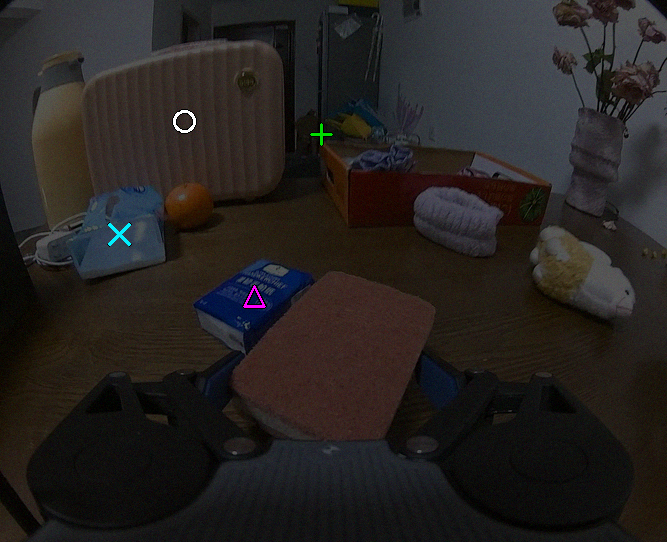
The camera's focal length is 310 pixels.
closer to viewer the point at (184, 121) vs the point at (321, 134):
the point at (184, 121)
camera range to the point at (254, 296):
20.3 cm
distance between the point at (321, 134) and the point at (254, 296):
290.9 cm
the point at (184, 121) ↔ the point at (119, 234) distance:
18.7 cm
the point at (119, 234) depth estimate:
25.2 cm
